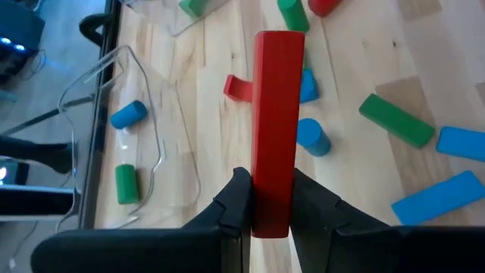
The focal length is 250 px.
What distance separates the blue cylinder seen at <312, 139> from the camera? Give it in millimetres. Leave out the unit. 252
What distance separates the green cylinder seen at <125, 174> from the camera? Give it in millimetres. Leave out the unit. 403
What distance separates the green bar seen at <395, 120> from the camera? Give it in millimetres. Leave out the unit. 266
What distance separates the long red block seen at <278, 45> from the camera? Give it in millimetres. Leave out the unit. 78
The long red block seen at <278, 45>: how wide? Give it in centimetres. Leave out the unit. 1.5
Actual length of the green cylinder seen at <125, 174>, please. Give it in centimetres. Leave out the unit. 6.5
